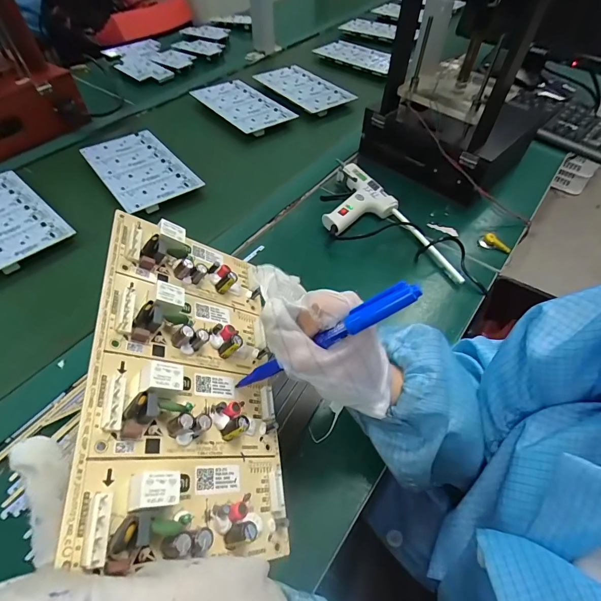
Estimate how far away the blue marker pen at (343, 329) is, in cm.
21.7
